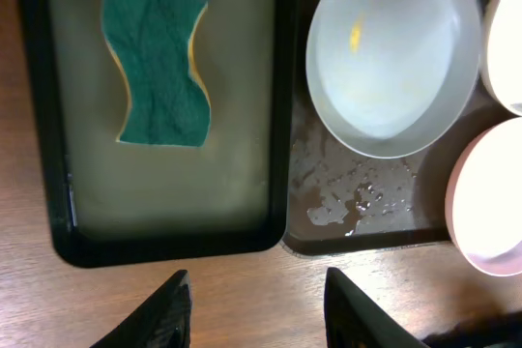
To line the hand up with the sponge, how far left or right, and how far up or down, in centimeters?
Left by 7.9 centimeters, up by 7.0 centimeters.
